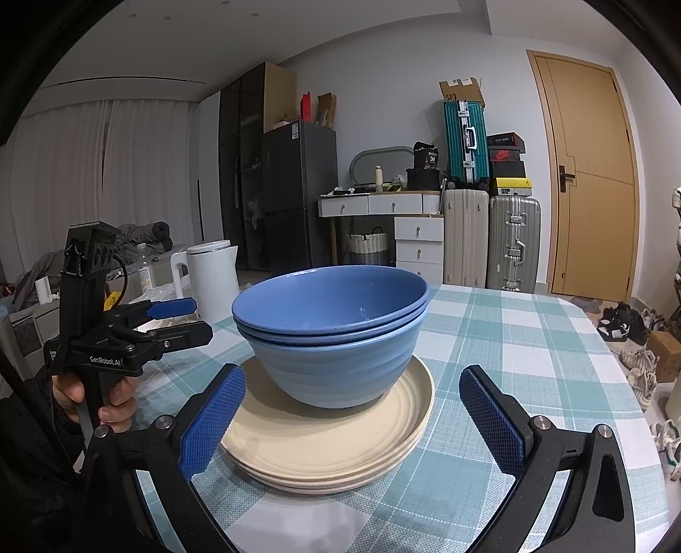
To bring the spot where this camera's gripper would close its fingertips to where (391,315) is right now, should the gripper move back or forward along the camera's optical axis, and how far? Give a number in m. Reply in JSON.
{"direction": "forward", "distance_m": 0.049}

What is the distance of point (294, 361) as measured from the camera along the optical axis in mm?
177

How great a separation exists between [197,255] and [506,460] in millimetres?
792

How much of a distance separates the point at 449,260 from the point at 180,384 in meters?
1.894

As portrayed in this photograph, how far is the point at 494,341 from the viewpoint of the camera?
389mm

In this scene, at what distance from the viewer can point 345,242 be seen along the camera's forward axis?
8.131 feet

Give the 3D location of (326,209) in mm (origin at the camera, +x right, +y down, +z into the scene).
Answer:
(-235, -734, 2209)

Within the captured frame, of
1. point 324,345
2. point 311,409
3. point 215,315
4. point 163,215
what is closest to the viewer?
point 324,345

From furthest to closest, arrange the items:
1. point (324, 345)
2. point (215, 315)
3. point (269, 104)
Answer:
1. point (269, 104)
2. point (215, 315)
3. point (324, 345)

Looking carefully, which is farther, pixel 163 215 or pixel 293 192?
pixel 163 215

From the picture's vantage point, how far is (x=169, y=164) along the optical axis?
2.671 m

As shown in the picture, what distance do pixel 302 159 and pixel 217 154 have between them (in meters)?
1.611

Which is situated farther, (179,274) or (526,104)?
(526,104)

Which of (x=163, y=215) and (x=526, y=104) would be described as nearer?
(x=526, y=104)

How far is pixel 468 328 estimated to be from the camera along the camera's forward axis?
0.443 meters

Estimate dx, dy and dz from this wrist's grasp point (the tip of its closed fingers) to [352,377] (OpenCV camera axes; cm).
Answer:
(-0.2, 2.7, 5.8)

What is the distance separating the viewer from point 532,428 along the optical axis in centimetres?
6.5

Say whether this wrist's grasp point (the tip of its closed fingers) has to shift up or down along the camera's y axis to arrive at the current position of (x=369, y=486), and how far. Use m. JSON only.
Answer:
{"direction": "down", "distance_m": 0.127}

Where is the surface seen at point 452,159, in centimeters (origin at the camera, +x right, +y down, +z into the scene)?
(75.5, -101.6, 169.3)

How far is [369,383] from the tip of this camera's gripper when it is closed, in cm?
7.8

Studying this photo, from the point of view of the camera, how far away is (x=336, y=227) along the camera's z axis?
2461 mm

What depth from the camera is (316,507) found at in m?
0.154

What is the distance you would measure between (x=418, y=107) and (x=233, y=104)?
7.556 ft

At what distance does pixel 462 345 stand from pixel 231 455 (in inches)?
14.10

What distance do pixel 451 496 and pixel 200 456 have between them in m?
0.195

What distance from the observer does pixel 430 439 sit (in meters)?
0.221

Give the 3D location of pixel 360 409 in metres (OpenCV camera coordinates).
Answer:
(0.007, 0.122, 0.254)
